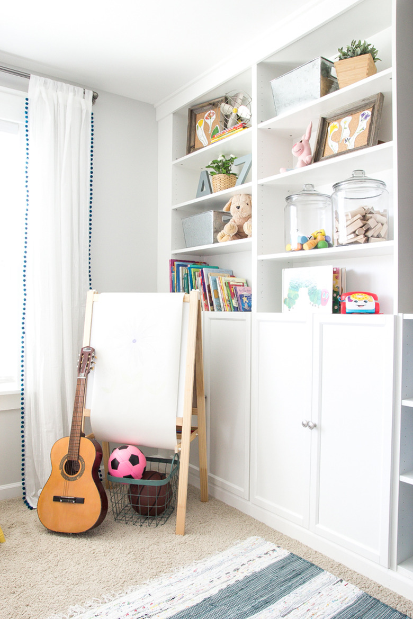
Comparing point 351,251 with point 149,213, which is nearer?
point 351,251

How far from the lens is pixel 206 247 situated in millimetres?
2766

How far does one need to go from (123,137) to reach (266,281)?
1510 millimetres

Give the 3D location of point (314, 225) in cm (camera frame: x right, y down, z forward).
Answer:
(55, -43, 224)

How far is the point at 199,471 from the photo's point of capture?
2555mm

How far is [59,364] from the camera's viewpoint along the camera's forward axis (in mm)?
2578

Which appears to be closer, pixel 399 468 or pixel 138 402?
pixel 399 468

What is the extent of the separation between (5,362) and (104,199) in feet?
4.00

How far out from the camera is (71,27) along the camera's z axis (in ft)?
7.32

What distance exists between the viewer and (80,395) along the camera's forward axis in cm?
227

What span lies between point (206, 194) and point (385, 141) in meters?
1.15

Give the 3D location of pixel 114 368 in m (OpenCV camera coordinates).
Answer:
(-0.48, 0.30, 2.29)

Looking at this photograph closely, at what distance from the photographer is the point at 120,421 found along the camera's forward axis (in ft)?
7.38

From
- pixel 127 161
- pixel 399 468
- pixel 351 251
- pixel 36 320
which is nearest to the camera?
pixel 399 468

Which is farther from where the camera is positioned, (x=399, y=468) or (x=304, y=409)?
(x=304, y=409)

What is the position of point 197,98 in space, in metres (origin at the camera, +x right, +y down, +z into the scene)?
(-0.06, -1.34, 2.81)

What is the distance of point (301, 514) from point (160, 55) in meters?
2.53

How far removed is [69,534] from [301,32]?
266cm

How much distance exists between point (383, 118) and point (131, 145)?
5.64 ft

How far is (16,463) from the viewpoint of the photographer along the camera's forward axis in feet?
8.56

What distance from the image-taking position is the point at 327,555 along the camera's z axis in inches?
76.6

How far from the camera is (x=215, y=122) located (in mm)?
2811

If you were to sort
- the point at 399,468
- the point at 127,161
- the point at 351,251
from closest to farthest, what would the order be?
the point at 399,468 → the point at 351,251 → the point at 127,161
